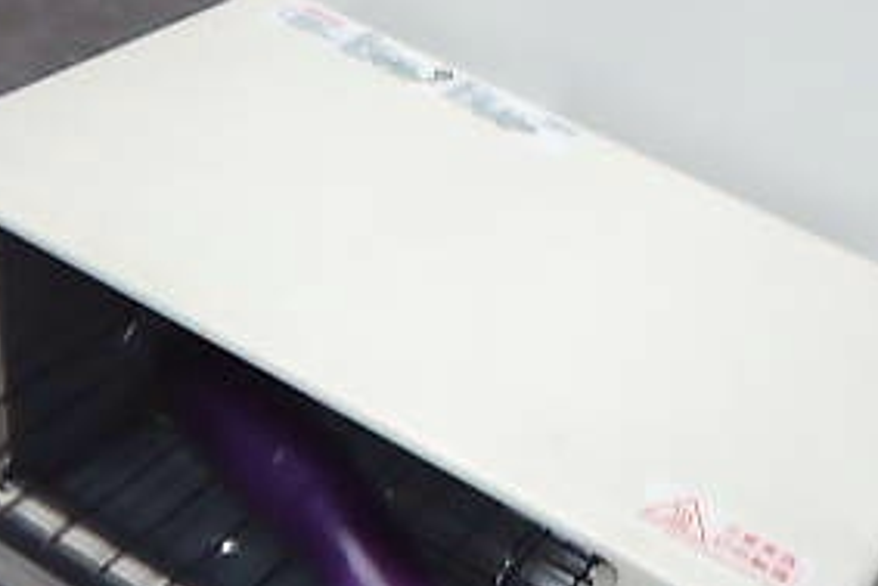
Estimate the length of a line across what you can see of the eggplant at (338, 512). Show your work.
True size ≈ 3.7 cm
Endpoints: (292, 551), (368, 488)
Size in pixels = √((368 − 292)² + (551 − 488)²) = 99 px
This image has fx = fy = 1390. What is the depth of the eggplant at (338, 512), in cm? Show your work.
Depth = focal length × true size ÷ size in pixels = 1390 × 3.7 ÷ 99 = 51.9 cm
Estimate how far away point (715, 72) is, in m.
0.87
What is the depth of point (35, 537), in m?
0.57
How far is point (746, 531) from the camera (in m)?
0.42
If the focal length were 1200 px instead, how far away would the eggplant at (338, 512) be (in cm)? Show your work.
Depth = focal length × true size ÷ size in pixels = 1200 × 3.7 ÷ 99 = 44.8 cm
